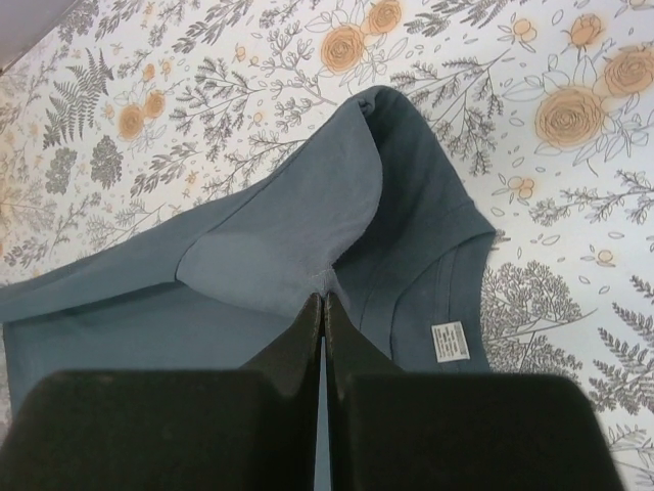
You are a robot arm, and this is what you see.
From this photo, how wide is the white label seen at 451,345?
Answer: Measured across, the white label seen at 451,345 comes to 2.2 centimeters.
